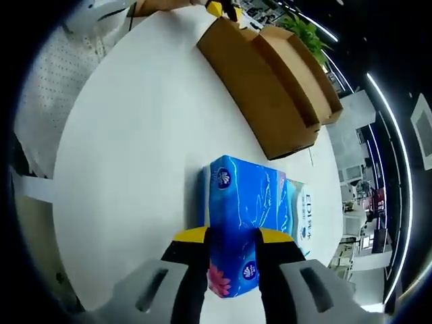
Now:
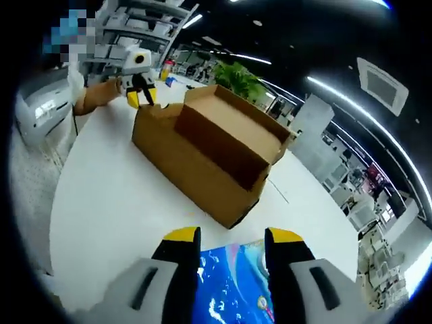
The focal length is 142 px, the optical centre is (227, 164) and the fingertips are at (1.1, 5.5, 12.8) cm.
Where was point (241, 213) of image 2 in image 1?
[289, 149]
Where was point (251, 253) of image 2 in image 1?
[290, 189]
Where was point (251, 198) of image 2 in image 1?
[307, 138]
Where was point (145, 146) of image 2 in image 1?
[212, 57]
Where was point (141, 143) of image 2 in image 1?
[208, 52]
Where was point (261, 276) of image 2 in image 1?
[291, 214]
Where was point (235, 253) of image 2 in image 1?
[282, 181]
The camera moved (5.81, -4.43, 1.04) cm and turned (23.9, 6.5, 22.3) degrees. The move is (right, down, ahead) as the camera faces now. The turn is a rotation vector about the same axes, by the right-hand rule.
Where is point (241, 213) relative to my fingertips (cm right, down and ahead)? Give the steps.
Same point in image 1: (289, 149)
Lens distortion: too large to triangulate
Estimated depth ≈ 21.7 cm
Right of the camera ≈ 2.2 cm
Down from the camera ≈ 7.8 cm
From the fingertips = (right, down, depth) - fingertips = (2.2, 7.8, 21.7) - (1.1, 5.5, 12.8) = (1.1, 2.3, 8.9) cm
Between the fingers? no
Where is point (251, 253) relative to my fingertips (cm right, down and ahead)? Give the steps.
Same point in image 1: (290, 189)
Lens distortion: noticeable, but triangulation still works here
Corrected for the turn = (290, 189) rotated by (-23.9, -6.5, -22.3) degrees = (296, 227)
Parallax in x = 296 - 251 = 45 px
Pixels from centre = 296 - 227 = 69 px
Depth = (focal length · move right - pixels from centre · move ahead) / parallax = (142 · 5.81 - 69 · 1.04) / 45 = (825.02 - 71.76) / 45 = 753.26 / 45 = 16.7 cm
Right of the camera ≈ 3.3 cm
Down from the camera ≈ 12.3 cm
From the fingertips = (right, down, depth) - fingertips = (3.3, 12.3, 16.7) - (1.1, 5.5, 12.8) = (2.2, 6.8, 3.9) cm
Between the fingers? no
